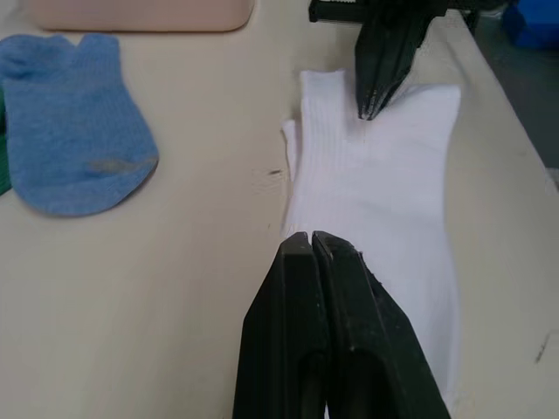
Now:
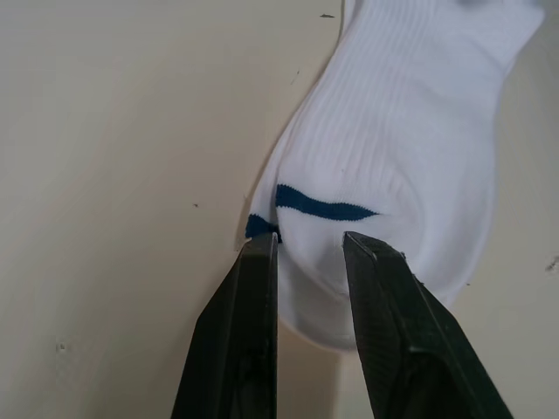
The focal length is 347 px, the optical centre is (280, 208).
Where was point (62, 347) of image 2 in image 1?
out of view
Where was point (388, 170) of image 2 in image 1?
hidden
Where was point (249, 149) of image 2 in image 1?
[237, 311]
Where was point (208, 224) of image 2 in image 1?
[213, 398]
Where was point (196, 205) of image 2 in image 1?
[200, 380]
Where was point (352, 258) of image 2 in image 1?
on the gripper
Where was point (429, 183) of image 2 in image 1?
hidden
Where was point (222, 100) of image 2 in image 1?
[207, 269]
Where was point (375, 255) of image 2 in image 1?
on the gripper
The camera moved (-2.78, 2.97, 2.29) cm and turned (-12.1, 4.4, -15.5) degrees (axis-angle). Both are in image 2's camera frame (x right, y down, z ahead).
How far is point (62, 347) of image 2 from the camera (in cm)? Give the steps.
In image 1: out of view, so can't triangulate
Estimated depth ≈ 10.3 cm
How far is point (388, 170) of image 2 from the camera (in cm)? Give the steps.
In image 1: hidden, so can't triangulate
Estimated depth ≈ 12.5 cm
